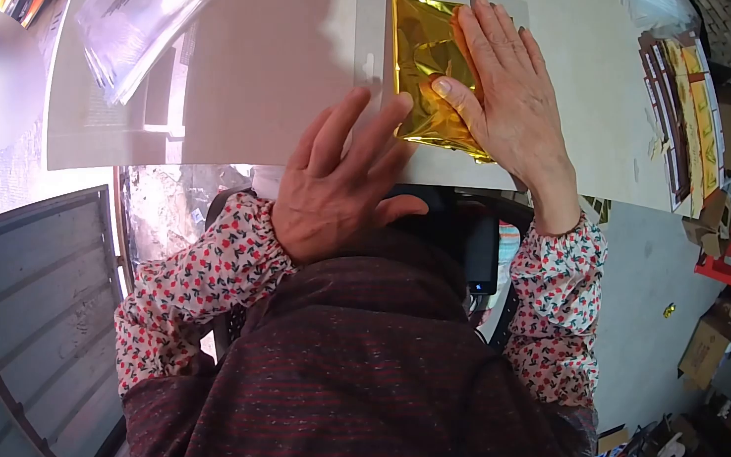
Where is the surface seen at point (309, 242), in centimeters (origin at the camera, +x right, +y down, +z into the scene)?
(-4.3, 1.1, 23.3)

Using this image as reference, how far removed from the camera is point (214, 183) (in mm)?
1036

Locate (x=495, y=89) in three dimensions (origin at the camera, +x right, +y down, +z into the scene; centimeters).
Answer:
(10.2, -10.8, 20.5)

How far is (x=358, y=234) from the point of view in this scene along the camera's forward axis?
0.377 m

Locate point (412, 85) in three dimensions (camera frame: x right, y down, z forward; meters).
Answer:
(0.037, -0.109, 0.214)

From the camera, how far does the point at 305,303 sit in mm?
313

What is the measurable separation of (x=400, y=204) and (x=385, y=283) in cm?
11.6

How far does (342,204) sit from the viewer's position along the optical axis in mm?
209

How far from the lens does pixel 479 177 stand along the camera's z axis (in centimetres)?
25.1

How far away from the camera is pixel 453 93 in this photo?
21.4 centimetres

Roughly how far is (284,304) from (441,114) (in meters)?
0.252

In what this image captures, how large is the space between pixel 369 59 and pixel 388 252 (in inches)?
9.53

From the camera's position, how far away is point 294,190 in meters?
0.221

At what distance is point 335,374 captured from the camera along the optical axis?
224mm

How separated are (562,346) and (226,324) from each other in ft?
1.515

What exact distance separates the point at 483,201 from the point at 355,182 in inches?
17.78

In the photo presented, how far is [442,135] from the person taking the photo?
9.06 inches

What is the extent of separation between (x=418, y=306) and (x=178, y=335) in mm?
255
